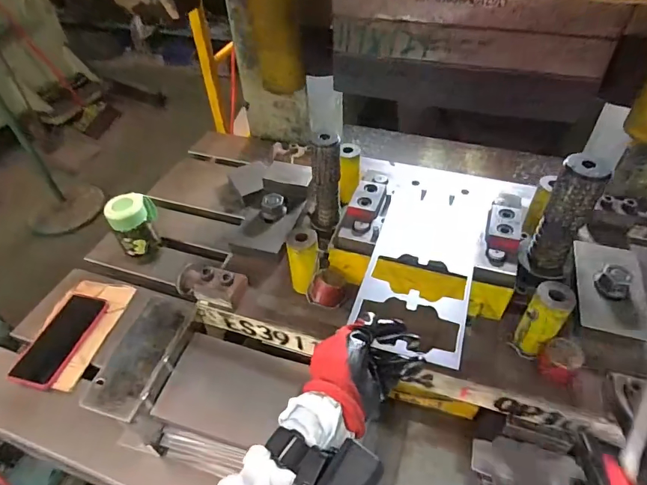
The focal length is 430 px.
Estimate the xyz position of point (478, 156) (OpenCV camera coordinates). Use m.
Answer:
(0.505, -0.279, 1.396)

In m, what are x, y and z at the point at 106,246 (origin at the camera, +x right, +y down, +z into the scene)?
(-0.439, 0.008, 0.868)

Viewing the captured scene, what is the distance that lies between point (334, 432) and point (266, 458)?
0.185 feet

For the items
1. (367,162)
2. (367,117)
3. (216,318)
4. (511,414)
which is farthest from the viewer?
(367,117)

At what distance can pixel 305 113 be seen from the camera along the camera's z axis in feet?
3.463

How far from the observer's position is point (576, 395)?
0.506 m

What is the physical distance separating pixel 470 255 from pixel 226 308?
0.324 m

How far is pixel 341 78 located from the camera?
403mm

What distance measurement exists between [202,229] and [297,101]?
0.393 m

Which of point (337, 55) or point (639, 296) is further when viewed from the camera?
point (639, 296)

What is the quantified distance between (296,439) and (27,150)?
269.8 centimetres

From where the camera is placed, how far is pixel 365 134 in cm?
149.6

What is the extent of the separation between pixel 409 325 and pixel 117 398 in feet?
1.191

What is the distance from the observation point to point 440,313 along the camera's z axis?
0.464 meters

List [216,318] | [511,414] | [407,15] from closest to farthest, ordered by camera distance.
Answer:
[407,15], [511,414], [216,318]

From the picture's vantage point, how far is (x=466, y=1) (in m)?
0.326

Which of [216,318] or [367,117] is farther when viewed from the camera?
[367,117]

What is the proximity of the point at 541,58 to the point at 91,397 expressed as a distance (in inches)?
22.91

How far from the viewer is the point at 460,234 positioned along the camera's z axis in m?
0.550

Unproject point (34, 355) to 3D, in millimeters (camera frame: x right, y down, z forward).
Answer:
(-477, 187, 707)

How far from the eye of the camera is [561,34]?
31.8cm

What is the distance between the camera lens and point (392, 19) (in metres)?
0.352
